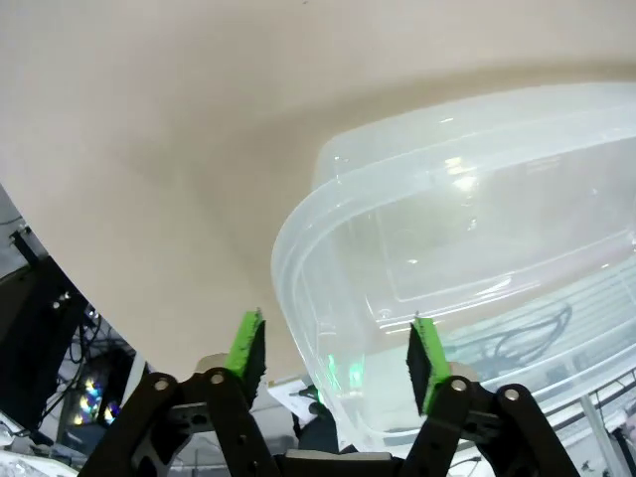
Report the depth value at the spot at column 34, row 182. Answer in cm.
Around 18.5 cm.
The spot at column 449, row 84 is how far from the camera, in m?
Approximately 0.171 m.
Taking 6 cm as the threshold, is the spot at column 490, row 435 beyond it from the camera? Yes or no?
yes
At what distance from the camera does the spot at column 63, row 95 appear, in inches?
It's roughly 6.1 in from the lens.
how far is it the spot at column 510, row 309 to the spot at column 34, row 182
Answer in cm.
Best guess: 38.2 cm.
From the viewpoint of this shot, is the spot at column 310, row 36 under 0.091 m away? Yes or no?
no
